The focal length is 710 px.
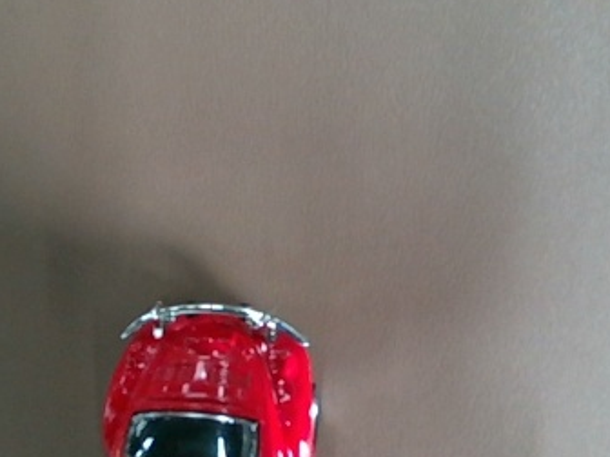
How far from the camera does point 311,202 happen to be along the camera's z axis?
150 mm

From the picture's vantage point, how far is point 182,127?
0.154 meters

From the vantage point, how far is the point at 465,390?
149 mm

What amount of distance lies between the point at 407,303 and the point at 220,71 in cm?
6.3

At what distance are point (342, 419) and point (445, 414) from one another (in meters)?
0.022

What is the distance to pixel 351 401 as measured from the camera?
153mm

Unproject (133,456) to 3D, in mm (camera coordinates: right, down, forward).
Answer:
(-32, 42, 126)

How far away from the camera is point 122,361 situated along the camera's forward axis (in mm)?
141

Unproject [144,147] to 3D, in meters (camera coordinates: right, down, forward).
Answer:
(-0.036, -0.018, 0.155)

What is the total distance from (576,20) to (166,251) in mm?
95

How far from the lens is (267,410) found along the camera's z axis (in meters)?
0.131

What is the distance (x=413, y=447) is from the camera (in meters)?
0.151

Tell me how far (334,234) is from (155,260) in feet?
0.135

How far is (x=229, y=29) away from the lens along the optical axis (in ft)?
0.493

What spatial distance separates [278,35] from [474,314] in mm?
71

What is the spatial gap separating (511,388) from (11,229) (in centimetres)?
11.9

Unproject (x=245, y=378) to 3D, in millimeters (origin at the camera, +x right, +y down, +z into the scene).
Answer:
(-12, 29, 134)

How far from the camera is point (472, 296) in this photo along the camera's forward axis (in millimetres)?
147
